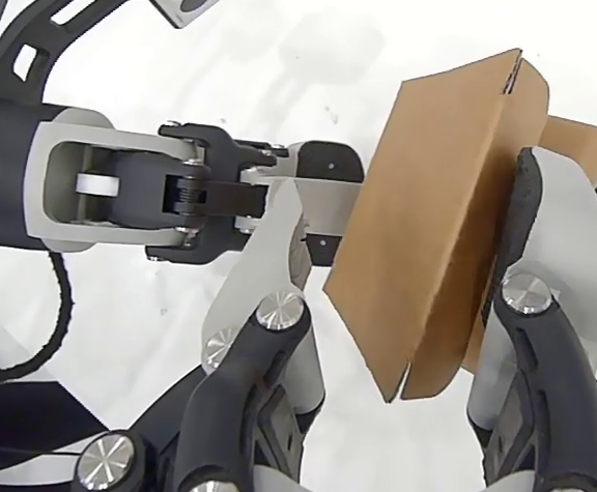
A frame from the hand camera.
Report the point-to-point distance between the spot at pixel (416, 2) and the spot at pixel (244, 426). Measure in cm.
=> 25.1 centimetres
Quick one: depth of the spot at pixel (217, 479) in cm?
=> 7.0 centimetres
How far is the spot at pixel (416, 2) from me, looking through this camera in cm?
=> 25.8 centimetres
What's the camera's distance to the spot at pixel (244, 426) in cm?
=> 7.7 centimetres
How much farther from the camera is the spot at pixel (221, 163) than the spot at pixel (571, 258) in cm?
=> 10.2 centimetres
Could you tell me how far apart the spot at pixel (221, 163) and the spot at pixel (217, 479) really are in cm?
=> 13.0 centimetres
